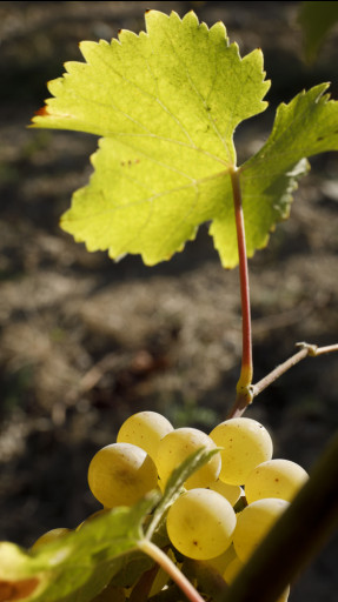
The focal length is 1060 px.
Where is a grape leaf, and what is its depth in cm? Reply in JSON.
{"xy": [156, 131], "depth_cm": 29.0}
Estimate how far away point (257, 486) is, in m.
0.23
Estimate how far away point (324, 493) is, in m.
0.15
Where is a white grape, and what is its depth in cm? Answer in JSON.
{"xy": [200, 523], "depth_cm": 20.5}
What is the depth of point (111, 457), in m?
0.22
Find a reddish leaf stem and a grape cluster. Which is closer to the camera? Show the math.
Reddish leaf stem: pixel (244, 299), depth ~ 28.1 cm
Grape cluster: pixel (206, 494), depth ~ 21.4 cm
Comparison: 21.4 < 28.1
Answer: grape cluster
